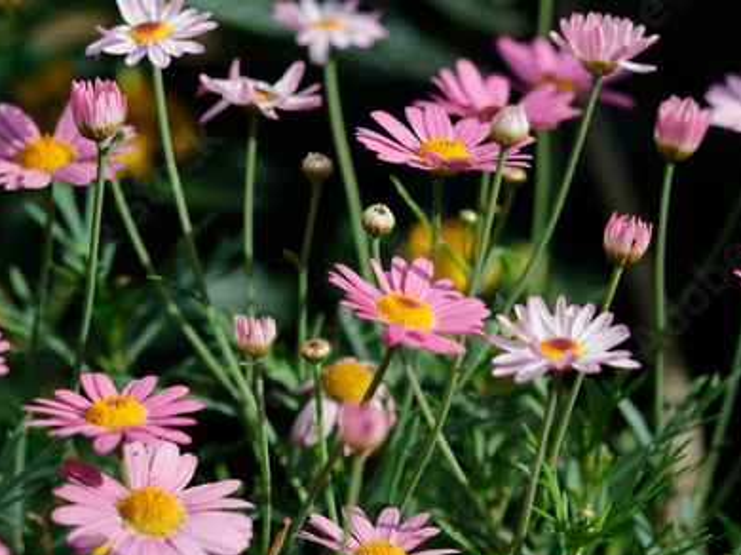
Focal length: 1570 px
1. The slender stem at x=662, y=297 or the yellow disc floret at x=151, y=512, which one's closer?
the yellow disc floret
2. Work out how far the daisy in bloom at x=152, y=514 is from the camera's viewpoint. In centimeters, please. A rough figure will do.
approx. 31 cm
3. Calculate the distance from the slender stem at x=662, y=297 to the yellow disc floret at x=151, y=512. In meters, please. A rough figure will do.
approx. 0.15 m
